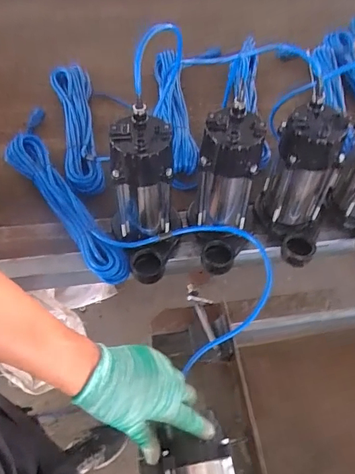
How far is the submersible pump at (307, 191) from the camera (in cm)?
69.1
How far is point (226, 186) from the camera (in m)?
0.62
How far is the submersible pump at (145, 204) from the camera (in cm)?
66.5
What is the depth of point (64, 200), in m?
0.74
